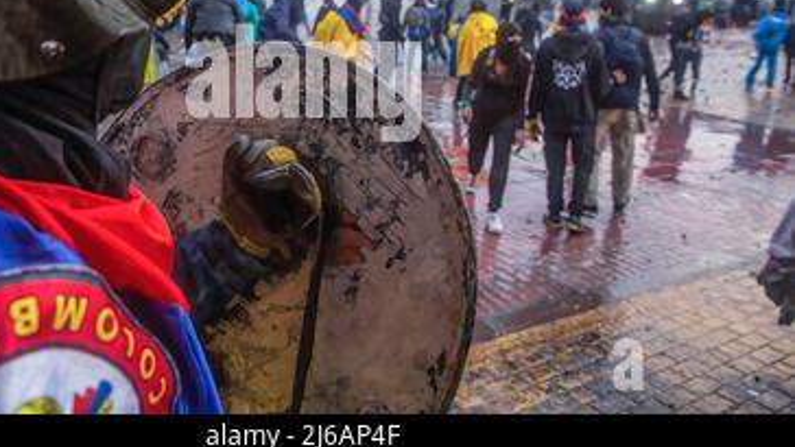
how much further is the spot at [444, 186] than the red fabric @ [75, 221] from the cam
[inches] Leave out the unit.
13.4
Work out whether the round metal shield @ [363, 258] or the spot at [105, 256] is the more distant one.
round metal shield @ [363, 258]
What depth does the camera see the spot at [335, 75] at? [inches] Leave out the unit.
47.8
